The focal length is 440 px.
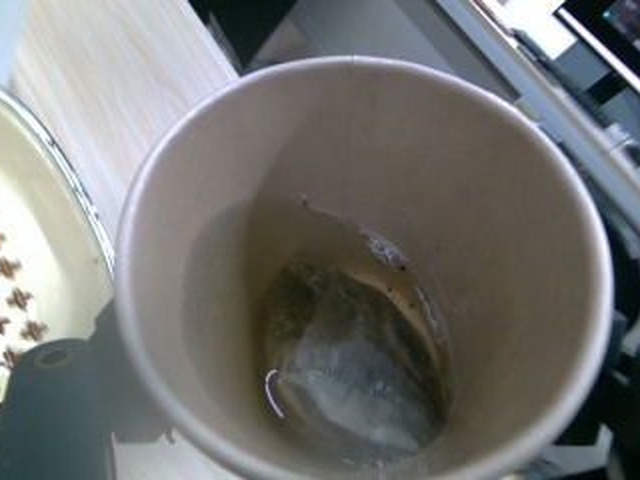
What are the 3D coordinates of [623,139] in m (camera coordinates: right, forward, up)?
(0.979, 1.451, 0.327)

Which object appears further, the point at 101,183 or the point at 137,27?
the point at 137,27

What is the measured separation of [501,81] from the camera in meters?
1.36

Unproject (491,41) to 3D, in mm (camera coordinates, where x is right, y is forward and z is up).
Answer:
(519, 1346, 606)

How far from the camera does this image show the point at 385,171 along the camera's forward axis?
11.7 cm

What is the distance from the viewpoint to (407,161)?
112mm

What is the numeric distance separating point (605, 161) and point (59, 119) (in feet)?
4.59

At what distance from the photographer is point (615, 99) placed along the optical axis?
158.9 centimetres

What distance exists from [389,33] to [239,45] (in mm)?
527

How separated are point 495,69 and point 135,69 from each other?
4.113 ft

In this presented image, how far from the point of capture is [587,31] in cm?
158.8

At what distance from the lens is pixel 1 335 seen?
0.13 metres

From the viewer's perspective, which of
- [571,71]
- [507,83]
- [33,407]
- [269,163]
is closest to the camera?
[33,407]

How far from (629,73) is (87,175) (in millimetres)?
1830

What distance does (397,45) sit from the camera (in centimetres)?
153.2

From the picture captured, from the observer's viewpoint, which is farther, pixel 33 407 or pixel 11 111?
pixel 11 111

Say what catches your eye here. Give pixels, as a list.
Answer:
- wet tea bag (355, 371)
- cup (365, 261)

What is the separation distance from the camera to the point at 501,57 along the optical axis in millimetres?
1341
